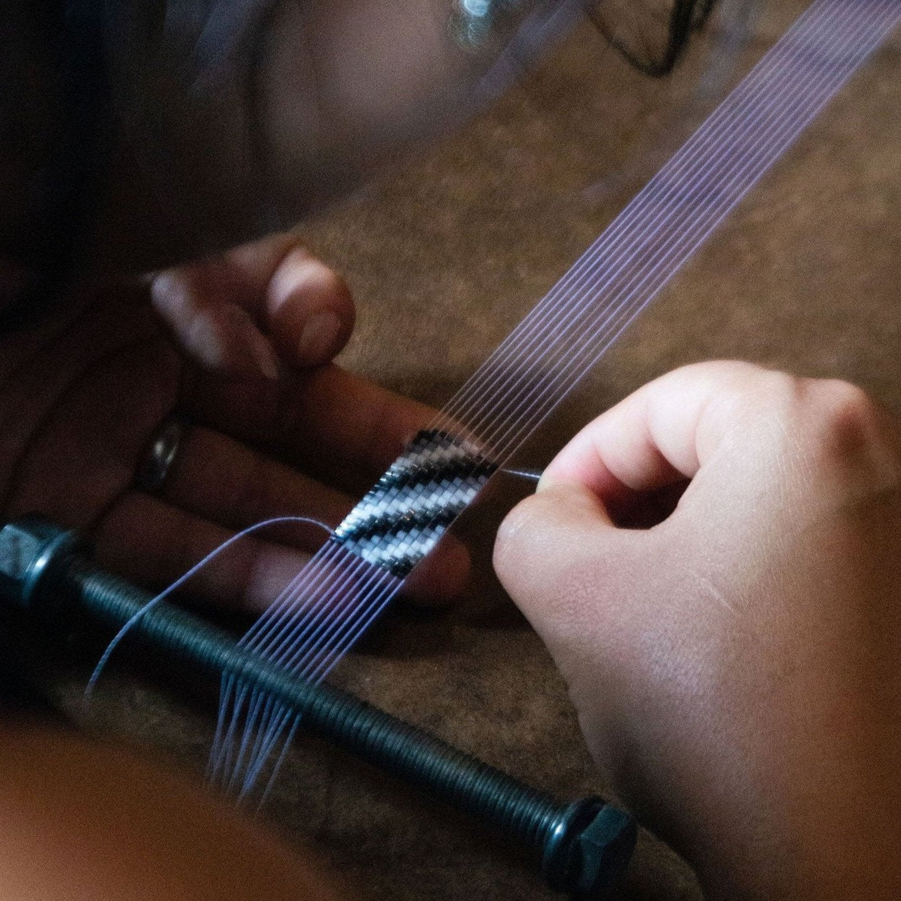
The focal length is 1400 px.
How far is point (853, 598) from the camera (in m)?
0.233
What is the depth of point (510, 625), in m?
0.300
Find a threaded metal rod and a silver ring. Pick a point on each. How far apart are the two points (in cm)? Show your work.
Threaded metal rod: at (328, 712), depth: about 26.5 cm
Silver ring: at (160, 456), depth: about 31.7 cm
Gap in the image plane: about 6.5 cm
Depth gap = 31.7 - 26.5 = 5.2 cm
Total distance = sqrt(gap in the image plane^2 + depth gap^2) = sqrt(6.5^2 + 5.2^2) = 8.3 cm
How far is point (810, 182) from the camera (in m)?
0.392
